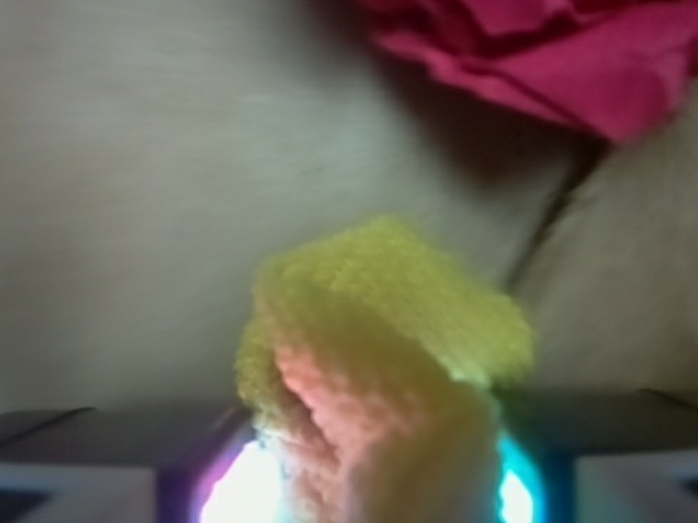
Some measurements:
Quick one: depth of the yellow cloth at <378, 351>? Roughly is fine. Write numbers in words.
seven centimetres
Compute the depth of the red cloth at <579, 9> in camera coordinates. Roughly is fine. Write numbers in words.
four centimetres
what depth is the point at <358, 293> at
Roughly is fine. Write numbers in words.
seven centimetres
What's the camera depth reading for the point at <567, 363>? Roughly is fine. Write numbers in words.
seven centimetres
depth of the point at <216, 266>
Roughly is fine. Write numbers in words.
seven centimetres
Please report the distance between the lens and the point at <403, 422>. Roughly is fine. Write numbers in words.
six centimetres
